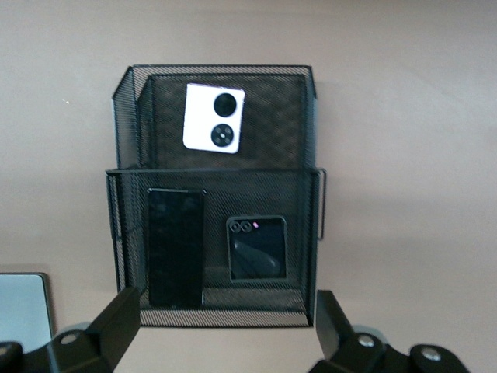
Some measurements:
Which side of the image would the dark folded phone seen at (258,249) move toward on its way to the slab phone seen at (176,247), the left or the right?
left

To get to the dark folded phone seen at (258,249), what vertical direction in the photo does the lilac-white phone seen at (214,119) need to move in?
down

Which direction in the image, down or up, should the slab phone seen at (176,247) be moved toward the lilac-white phone seen at (214,119)?
up

Is the lilac-white phone seen at (214,119) under 0.1m wide?
yes

The slab phone seen at (176,247) wider than 0.1m?
no

